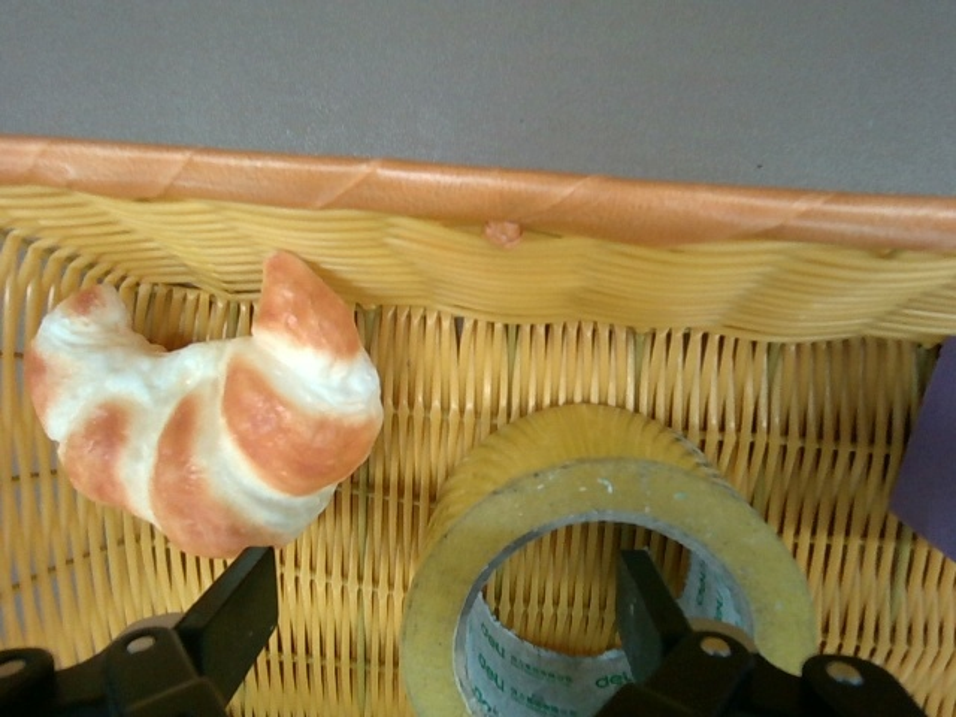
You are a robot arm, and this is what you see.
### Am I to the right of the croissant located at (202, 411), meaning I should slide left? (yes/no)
yes

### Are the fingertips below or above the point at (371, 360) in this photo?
below

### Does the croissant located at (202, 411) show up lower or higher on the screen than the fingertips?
higher

